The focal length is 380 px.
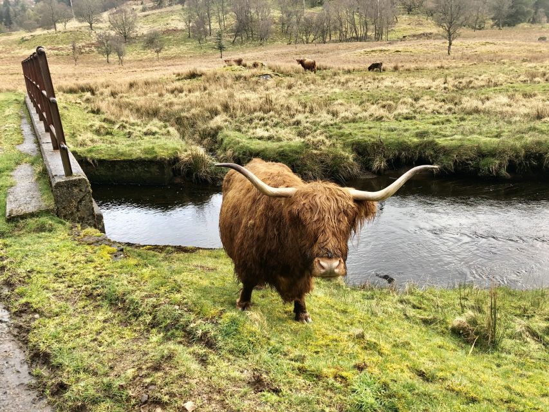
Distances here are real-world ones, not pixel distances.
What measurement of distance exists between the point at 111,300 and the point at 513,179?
42.2 ft

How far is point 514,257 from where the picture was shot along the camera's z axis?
8.20 metres

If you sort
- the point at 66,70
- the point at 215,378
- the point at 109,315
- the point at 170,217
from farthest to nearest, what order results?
the point at 66,70 → the point at 170,217 → the point at 109,315 → the point at 215,378

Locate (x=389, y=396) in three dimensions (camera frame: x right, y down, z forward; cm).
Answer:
(89, 146, 289)

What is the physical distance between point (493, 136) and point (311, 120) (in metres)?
7.15

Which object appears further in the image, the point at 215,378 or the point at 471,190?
the point at 471,190

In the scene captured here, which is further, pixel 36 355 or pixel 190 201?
pixel 190 201

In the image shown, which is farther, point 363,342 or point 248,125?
point 248,125

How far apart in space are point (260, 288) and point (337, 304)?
110 cm

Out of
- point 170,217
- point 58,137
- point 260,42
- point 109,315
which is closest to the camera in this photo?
point 109,315

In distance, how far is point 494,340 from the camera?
4895mm

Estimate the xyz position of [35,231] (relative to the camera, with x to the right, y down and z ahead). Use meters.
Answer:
(-3.40, 0.36, 5.36)

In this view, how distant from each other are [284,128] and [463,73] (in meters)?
17.1

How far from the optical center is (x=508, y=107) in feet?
54.6

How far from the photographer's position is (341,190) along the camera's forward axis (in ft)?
11.4

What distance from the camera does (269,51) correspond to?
61812mm

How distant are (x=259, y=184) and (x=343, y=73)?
28333 mm

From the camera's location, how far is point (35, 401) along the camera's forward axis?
8.59ft

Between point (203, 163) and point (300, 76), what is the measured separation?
1712 cm

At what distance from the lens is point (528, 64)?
2948cm

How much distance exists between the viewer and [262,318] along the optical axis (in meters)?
3.97

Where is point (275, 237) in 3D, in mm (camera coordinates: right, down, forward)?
(13, 320, 3852)

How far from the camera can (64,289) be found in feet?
13.0
